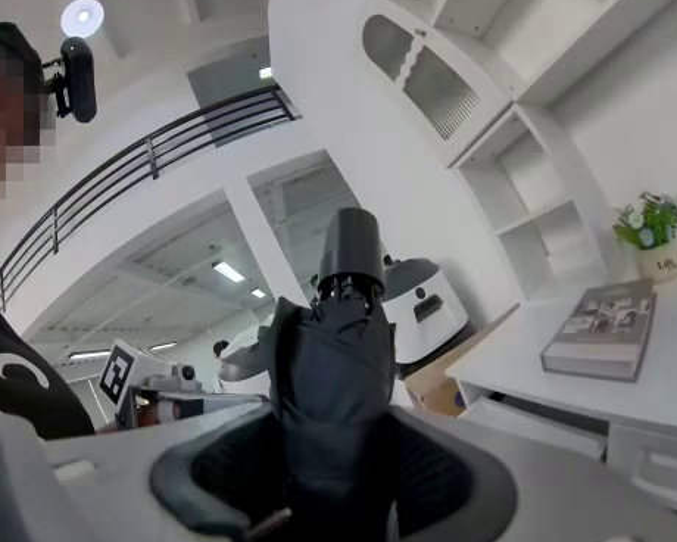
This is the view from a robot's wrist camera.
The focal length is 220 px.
Input: How far is pixel 324,196 from where the picture was taken? Roughly is fine. Spell it out.
Output: eleven feet
Input: Which has the lower depth value, pixel 317,111 or the umbrella at 334,377?
Output: the umbrella at 334,377
Input: Where along the depth axis is pixel 180,245, counting from the camera? Roughly is fine. Spell it out.
Output: eight feet
Input: If I'm looking through this camera, how far away is pixel 442,352? Roughly is fine. Spell it out.
Output: three feet
Input: Need depth of pixel 364,106 from the camera. Roughly is fine. Spell it out.
Output: four feet
